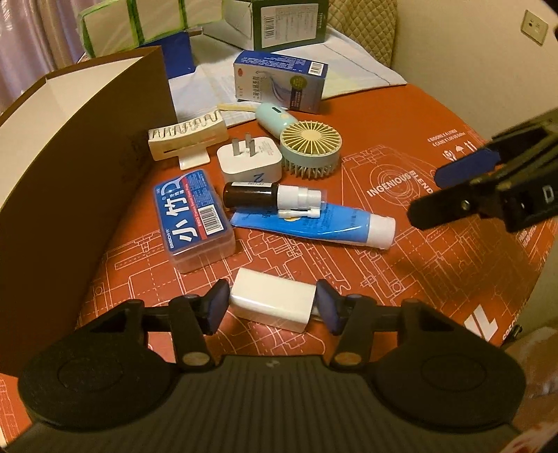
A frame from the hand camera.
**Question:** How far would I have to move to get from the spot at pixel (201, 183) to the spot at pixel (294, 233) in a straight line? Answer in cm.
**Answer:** 9.1

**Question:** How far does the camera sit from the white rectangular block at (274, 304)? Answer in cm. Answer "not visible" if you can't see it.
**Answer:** 14.4

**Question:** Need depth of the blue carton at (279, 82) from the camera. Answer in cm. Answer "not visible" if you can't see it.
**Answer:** 29.5

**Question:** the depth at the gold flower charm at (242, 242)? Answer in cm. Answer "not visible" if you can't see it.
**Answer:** not visible

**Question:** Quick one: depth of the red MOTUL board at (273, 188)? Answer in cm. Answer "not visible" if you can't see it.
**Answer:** not visible

